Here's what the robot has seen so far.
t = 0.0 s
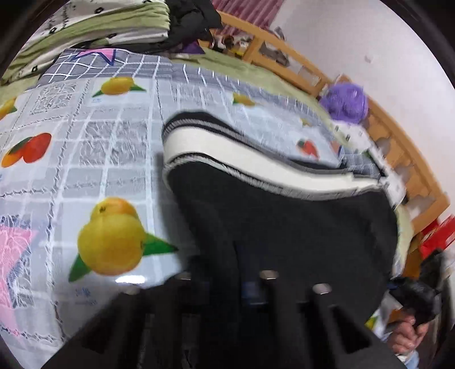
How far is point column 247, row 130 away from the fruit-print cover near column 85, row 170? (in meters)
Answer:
0.238
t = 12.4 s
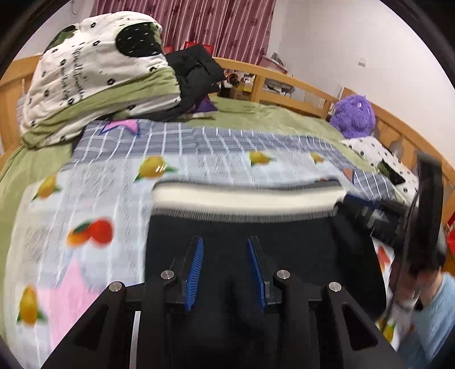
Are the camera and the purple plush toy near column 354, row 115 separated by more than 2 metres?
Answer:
no
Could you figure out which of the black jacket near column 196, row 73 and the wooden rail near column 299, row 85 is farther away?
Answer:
wooden rail
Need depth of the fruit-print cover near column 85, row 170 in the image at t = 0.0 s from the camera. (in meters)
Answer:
0.120
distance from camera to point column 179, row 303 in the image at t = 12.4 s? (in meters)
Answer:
0.063
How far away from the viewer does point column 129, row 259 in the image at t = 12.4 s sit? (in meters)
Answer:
0.188
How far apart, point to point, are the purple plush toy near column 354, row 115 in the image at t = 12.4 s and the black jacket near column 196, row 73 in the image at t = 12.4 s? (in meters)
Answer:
1.109
